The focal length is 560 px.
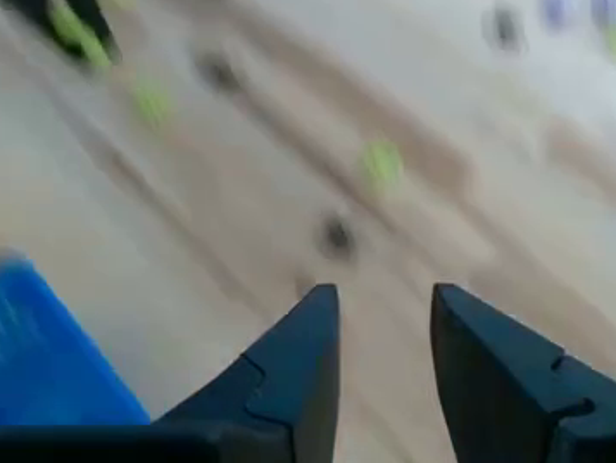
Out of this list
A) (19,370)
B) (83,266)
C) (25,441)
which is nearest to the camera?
(25,441)

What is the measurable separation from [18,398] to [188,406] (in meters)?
0.303

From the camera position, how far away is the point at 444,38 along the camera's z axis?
0.457 meters

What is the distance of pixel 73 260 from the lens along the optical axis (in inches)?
14.31

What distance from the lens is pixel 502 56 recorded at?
0.446m

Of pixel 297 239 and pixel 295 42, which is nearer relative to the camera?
pixel 297 239

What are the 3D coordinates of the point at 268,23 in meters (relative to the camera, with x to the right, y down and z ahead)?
(-0.033, -0.176, 0.469)

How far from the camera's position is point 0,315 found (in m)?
0.306

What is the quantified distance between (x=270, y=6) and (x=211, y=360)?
30.8cm

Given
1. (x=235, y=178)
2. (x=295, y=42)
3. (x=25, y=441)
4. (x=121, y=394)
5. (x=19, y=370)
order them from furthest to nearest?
(x=295, y=42), (x=235, y=178), (x=19, y=370), (x=121, y=394), (x=25, y=441)

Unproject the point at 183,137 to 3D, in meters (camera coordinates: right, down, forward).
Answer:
(-0.090, -0.069, 0.410)

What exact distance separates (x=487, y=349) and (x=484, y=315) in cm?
1.4

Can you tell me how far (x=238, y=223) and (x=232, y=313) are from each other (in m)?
0.062

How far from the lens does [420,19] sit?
0.467m

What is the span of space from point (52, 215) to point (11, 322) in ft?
0.298

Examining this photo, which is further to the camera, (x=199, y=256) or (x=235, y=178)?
(x=235, y=178)

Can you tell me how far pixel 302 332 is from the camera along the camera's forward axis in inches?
3.23

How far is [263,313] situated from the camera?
34.3 centimetres

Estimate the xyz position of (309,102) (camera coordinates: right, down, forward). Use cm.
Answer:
(0.2, -9.8, 42.5)

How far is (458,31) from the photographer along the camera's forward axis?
0.460 m

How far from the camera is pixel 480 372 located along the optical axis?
7.8 cm

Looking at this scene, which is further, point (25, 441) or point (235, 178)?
point (235, 178)

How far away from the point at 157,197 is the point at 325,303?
310 mm
